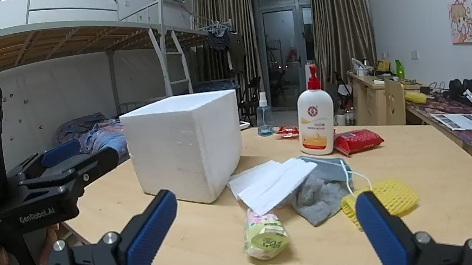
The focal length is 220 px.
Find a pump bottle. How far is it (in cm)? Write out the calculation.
Location: (314, 119)
Endpoints: (297, 110), (333, 109)
Apparent span = sqrt((333 - 297)^2 + (110 - 109)^2) = 36 px
Actual span: about 8.0 cm
Distance from the camera = focal length * actual span / apparent span = 220 * 8.0 / 36 = 48.9 cm
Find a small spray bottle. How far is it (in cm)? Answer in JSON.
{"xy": [265, 119], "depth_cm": 63.3}
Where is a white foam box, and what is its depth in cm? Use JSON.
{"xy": [186, 147], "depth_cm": 31.0}
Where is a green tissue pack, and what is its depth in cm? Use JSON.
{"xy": [265, 233], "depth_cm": 20.6}
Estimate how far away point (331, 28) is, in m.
3.294
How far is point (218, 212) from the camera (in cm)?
31.4
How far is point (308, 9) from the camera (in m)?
3.460
